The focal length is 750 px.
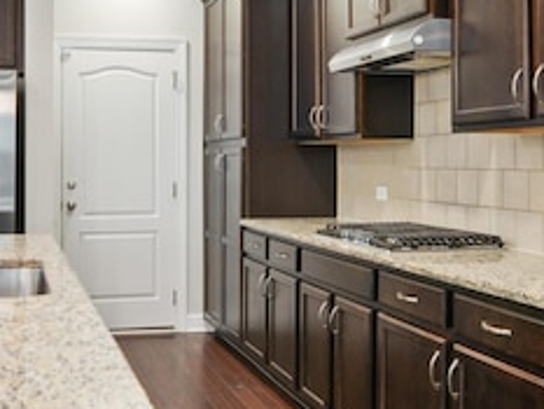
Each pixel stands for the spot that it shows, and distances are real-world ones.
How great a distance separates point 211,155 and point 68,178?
1018 mm

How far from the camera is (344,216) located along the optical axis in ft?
15.3

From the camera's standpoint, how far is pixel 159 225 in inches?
212

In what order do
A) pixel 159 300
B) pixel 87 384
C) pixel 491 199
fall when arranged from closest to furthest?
pixel 87 384 → pixel 491 199 → pixel 159 300

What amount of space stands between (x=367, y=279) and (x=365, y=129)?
3.33ft

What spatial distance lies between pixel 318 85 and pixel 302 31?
0.43 metres

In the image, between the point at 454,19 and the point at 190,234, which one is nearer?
the point at 454,19

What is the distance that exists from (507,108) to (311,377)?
1.63m

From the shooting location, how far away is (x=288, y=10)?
4.54m

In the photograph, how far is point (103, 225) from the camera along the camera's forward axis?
206 inches

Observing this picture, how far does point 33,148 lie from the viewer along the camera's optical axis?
4327 mm

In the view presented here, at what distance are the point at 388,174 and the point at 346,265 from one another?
1.05 metres

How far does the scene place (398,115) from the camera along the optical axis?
3859mm

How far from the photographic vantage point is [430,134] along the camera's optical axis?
12.3ft

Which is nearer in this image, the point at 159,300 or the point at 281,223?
the point at 281,223

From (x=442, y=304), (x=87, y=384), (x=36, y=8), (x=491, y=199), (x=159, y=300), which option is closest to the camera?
(x=87, y=384)

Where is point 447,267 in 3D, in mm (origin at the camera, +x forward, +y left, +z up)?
(2610, -566, -201)

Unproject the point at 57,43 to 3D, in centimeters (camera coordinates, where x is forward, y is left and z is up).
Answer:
(500, 151, 113)

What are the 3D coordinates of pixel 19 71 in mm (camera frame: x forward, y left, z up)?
(4471, 1586, 837)

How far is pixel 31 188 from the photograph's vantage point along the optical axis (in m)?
4.31

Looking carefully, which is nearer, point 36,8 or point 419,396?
point 419,396

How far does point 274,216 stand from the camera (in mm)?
4582

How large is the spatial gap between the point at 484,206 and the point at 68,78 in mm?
3016
